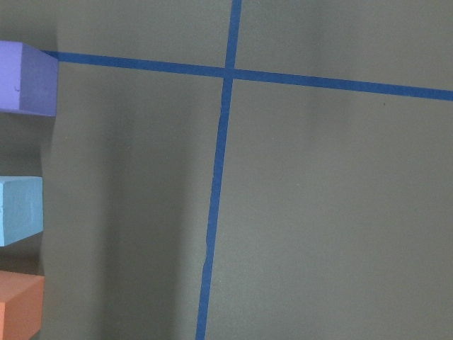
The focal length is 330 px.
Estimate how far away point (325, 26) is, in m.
0.338
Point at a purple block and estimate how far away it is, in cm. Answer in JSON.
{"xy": [29, 71], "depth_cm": 29.9}
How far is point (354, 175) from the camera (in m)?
0.346
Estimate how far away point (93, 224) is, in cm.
35.6
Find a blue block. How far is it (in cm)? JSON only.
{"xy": [21, 193], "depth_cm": 31.9}
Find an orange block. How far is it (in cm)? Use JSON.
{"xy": [21, 290], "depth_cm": 32.2}
